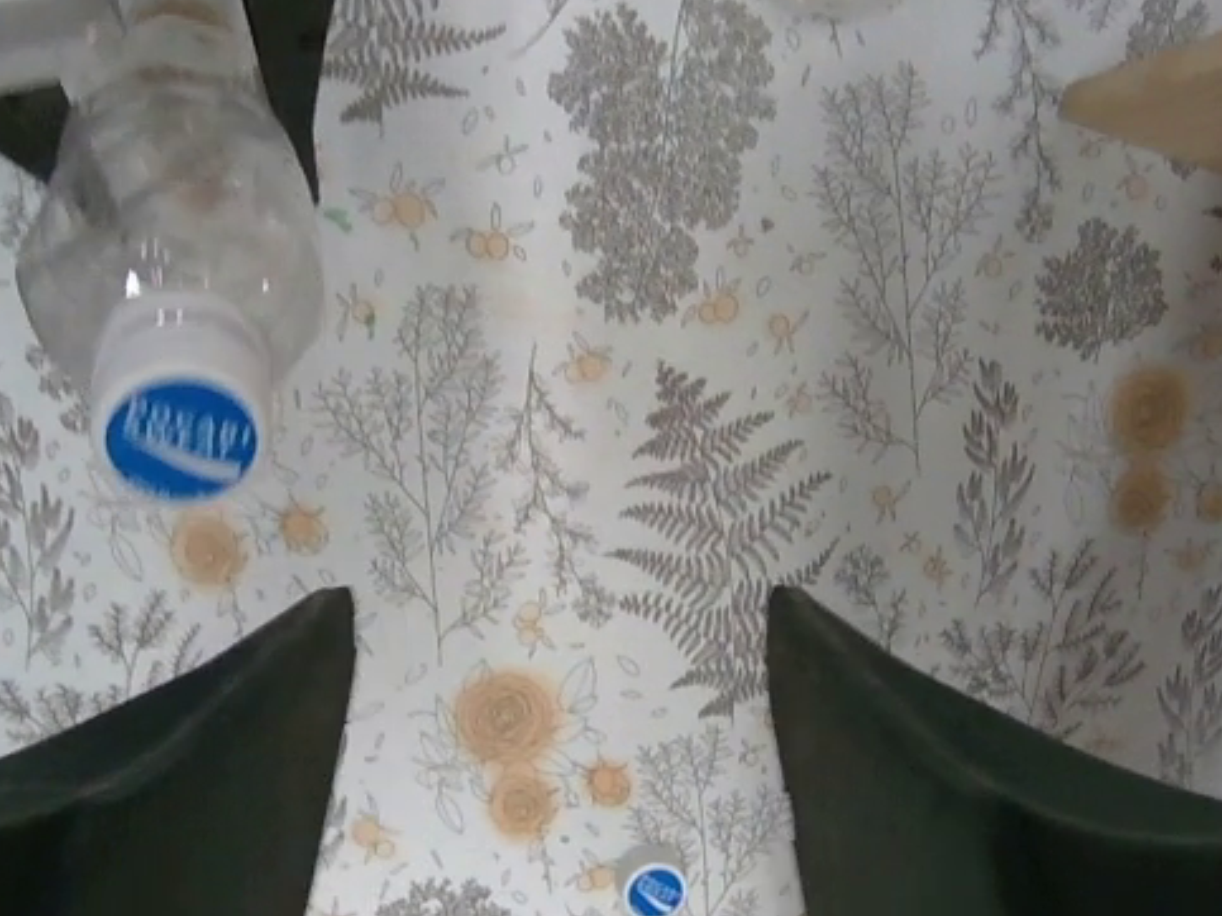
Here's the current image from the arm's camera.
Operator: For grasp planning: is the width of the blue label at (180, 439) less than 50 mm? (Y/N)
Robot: Y
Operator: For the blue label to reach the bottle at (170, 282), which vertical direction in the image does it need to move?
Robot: up
